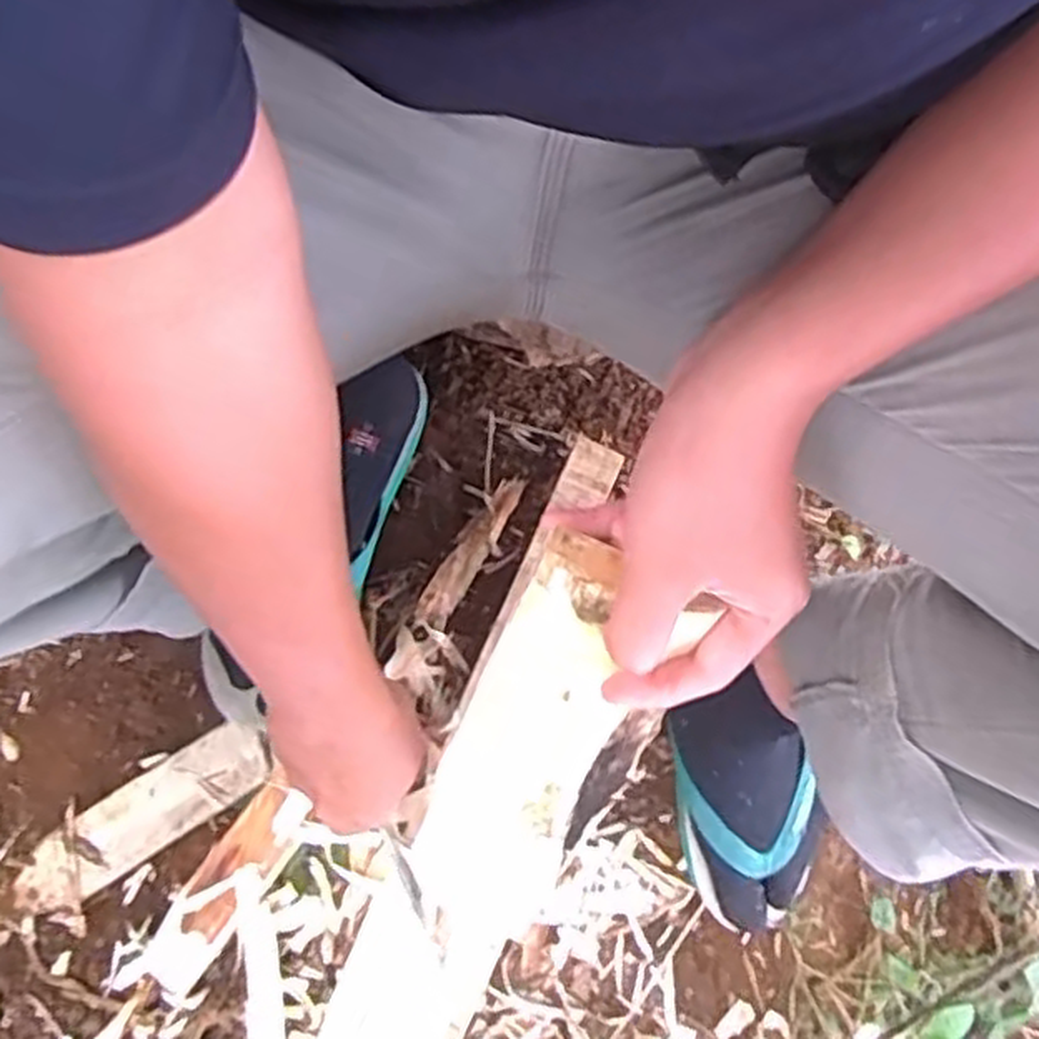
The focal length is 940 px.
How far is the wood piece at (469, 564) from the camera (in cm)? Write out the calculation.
Edge pixels: (522, 480), (421, 627)
Actual size ~ 12.1 cm
Size in pixels = sqrt((522 - 421)**2 + (627 - 480)**2) = 178 px
Distance = focal length * actual size / size in pixels = 940 * 12.1 / 178 = 63.9 cm
